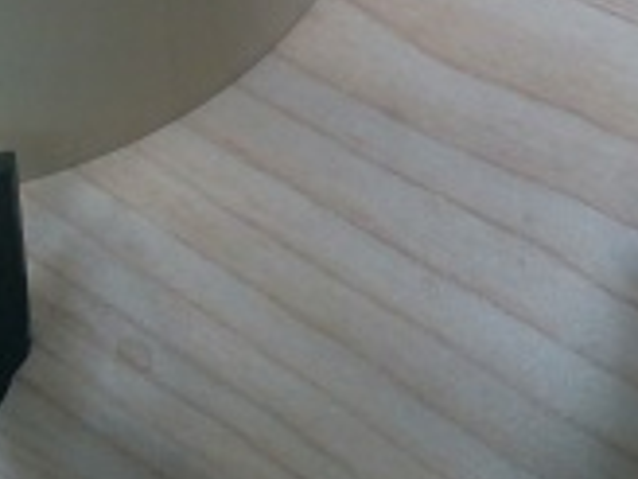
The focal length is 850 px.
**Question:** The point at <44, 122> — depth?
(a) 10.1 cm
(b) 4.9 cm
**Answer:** (a)

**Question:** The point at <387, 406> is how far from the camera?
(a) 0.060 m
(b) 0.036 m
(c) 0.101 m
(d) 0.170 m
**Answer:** (c)

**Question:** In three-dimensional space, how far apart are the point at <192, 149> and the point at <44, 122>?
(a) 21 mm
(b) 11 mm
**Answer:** (a)

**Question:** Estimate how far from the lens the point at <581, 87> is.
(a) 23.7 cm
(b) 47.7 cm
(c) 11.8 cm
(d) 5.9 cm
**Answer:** (c)

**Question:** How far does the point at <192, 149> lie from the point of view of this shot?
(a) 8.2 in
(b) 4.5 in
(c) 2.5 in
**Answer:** (b)

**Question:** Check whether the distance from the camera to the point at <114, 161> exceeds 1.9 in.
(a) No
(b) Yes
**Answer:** (b)

